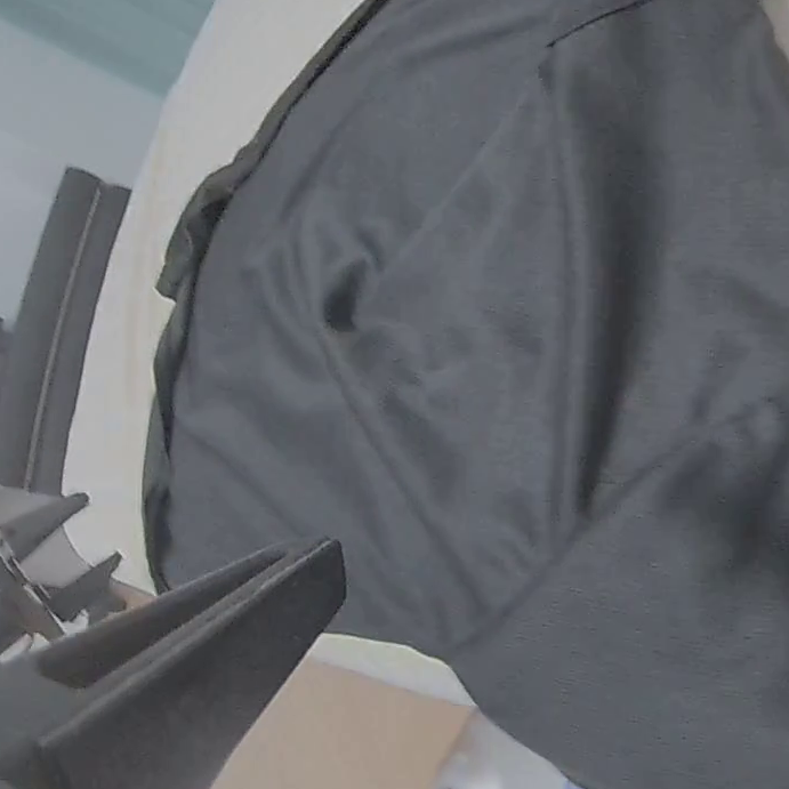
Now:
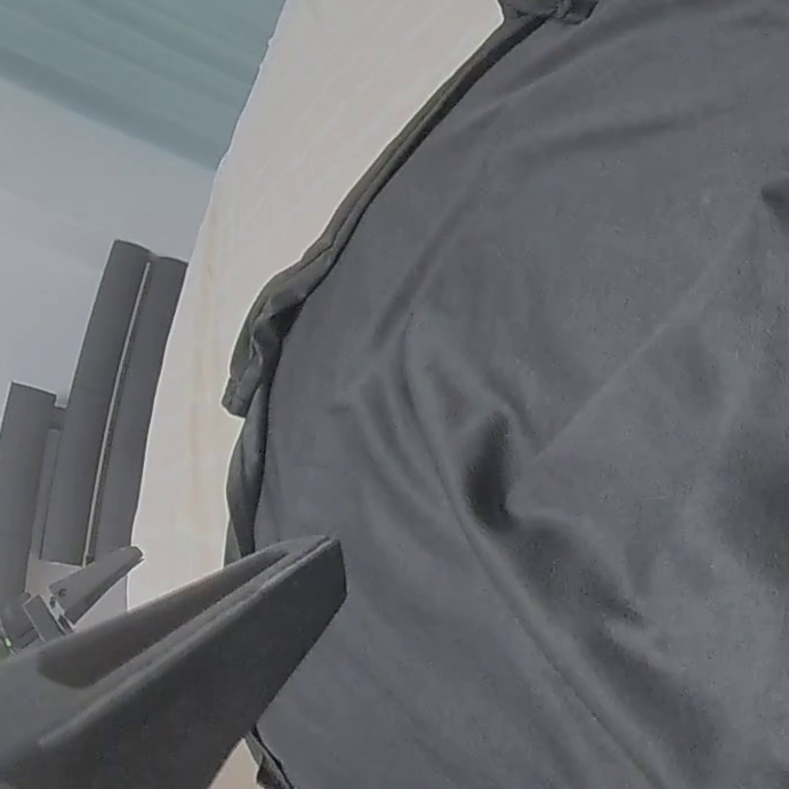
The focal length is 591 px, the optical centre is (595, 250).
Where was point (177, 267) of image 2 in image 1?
[123, 194]
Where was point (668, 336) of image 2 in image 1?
[473, 181]
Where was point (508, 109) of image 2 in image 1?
[401, 23]
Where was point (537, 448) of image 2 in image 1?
[379, 272]
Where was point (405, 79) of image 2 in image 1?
[334, 3]
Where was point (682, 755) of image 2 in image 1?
[437, 488]
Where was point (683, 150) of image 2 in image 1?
[510, 49]
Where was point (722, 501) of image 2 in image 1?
[487, 294]
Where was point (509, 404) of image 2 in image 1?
[369, 251]
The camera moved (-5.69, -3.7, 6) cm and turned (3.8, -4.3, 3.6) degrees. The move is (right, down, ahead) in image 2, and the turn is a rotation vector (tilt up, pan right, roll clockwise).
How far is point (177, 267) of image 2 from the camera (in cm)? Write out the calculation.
Same point in image 1: (123, 194)
Lens distortion: too large to triangulate
Estimated depth ~ 205.5 cm
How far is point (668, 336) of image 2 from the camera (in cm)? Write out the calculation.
Same point in image 1: (473, 181)
Lens distortion: small
Without the rotation = (473, 181) rotated by (-3.8, 4.3, -3.6) degrees = (516, 227)
Parallax in x = 516 - 668 = -152 px
Pixels from centre = 516 - 595 = -79 px
Depth = (focal length * move right - pixels from centre * move ahead) / parallax = (591 * (-5.69) - (-79) * 6) / (-152) = (-3362.79 - (-474)) / (-152) = -2888.79 / (-152) = 19.0 cm
